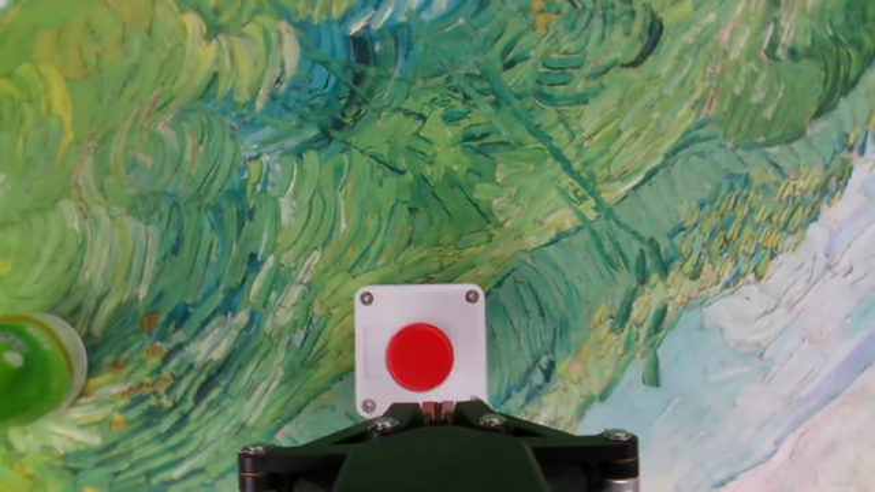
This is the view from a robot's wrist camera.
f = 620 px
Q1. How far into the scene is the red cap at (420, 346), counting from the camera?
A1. It's roughly 31.3cm from the lens.

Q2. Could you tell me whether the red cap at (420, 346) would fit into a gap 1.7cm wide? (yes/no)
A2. No.

